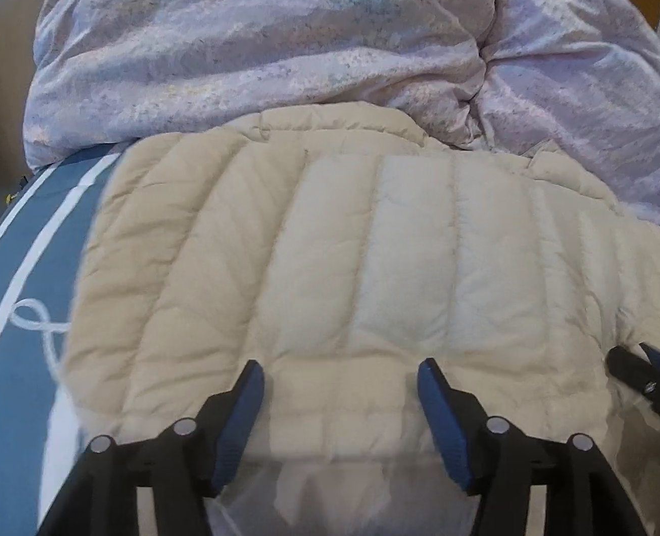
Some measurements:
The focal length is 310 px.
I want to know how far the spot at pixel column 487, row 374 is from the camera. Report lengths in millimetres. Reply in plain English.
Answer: Roughly 112 millimeters from the viewpoint.
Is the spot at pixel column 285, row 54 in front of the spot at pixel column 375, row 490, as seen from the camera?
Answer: no
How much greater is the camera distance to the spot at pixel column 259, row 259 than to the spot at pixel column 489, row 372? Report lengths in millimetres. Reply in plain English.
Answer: The spot at pixel column 259, row 259 sits 36 millimeters further back.
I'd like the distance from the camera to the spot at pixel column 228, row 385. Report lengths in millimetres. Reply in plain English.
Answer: Somewhere near 114 millimeters.
